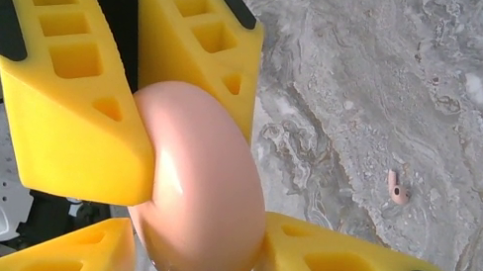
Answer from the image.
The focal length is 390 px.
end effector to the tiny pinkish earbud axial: 7.1 inches
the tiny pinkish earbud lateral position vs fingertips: 7.0 inches right
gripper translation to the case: 0.0 inches right, then 1.0 inches up, then 0.5 inches back
